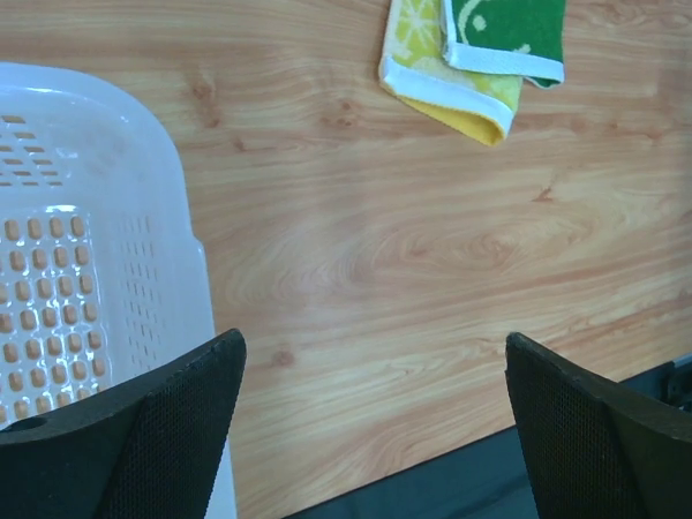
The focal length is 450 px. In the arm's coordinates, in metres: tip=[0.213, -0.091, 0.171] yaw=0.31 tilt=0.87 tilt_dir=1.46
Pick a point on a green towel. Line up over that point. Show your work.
Green towel: pixel (496, 37)
Going straight down, the gripper lands at: (266, 290)
Offset right in the image ≈ 0.169 m
Offset up in the image ≈ 0.186 m
Image right, in the arm's axes = (cos(yaw), sin(yaw)) = (cos(0.31), sin(0.31)) = (0.952, 0.305)
Image up, in the arm's axes = (-sin(yaw), cos(yaw)) = (-0.305, 0.952)
Move = offset right * image right + offset up * image up = 0.169 * (0.952, 0.305) + 0.186 * (-0.305, 0.952) = (0.104, 0.229) m
Goal = tip + move = (0.213, -0.091) + (0.104, 0.229) = (0.317, 0.138) m
Length of the move = sqrt(0.104^2 + 0.229^2) = 0.252 m
Lined up to begin with (within 0.02 m)? 0.252 >= 0.02, so no
